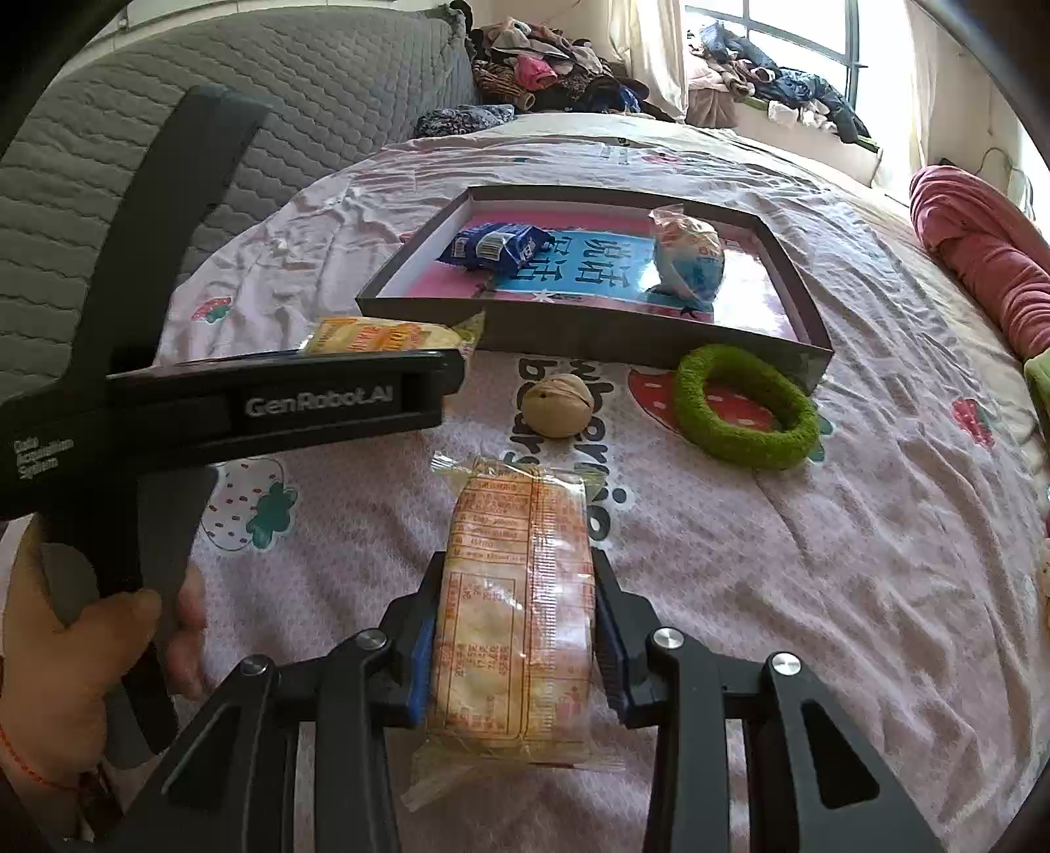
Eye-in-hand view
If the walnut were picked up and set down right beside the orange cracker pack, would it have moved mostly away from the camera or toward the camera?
toward the camera
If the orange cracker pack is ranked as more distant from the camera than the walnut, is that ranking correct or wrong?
wrong
